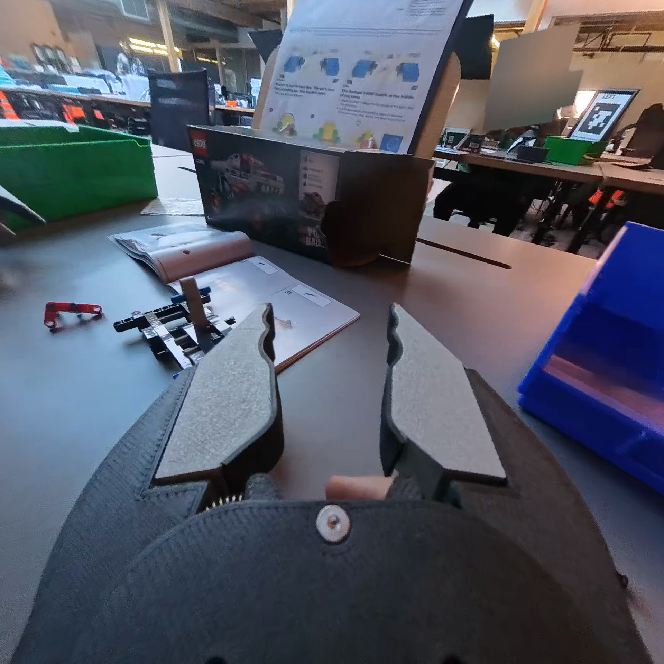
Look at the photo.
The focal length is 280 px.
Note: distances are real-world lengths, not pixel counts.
> how far away is pixel (84, 620) from pixel (459, 445)
2.9 inches
> What distance separates pixel (643, 220) from the camera?
58.0 inches
> What's the depth to pixel (84, 620)?
1.6 inches
> Can you tell me which is farther away, pixel (39, 44) or pixel (486, 219)?
Pixel (39, 44)
> Depth reading at pixel (425, 470)?
2.6 inches
> ok so pixel (388, 331) and pixel (459, 445), which one is further away from the camera in this shot
Pixel (388, 331)
> distance pixel (39, 44) and pixel (643, 220)
311.4 inches
